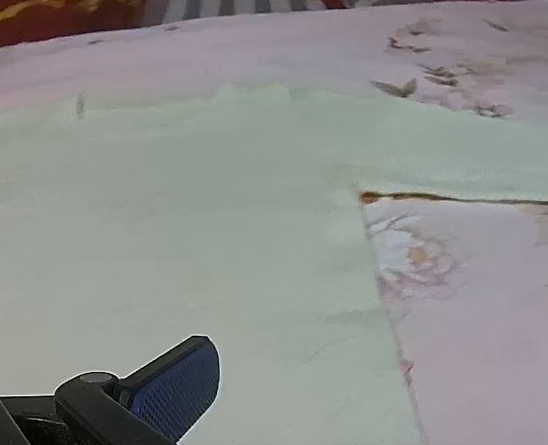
**Assess if pixel (354, 272) is at a larger distance from the camera than pixel (430, 143). Answer yes or no.**
No.

**Assess if pixel (518, 226) is at a larger distance from the camera than pixel (530, 333). Answer yes or no.**
Yes.

**Assess if pixel (274, 286) is at a larger distance from the camera than pixel (275, 87). Answer yes or no.**
No.

**distance pixel (354, 272) and pixel (518, 226)
[cm] Round it.**
11 cm.

**Estimate how far pixel (274, 286) lies from pixel (101, 283) in the physical scene. [cm] Round it.**
10 cm.

**Could you estimate how far pixel (101, 283) is from the camera in cm? Round it.**
34 cm.

**Now find how far pixel (530, 333) is from pixel (430, 143). [cm] Round it.**
20 cm.

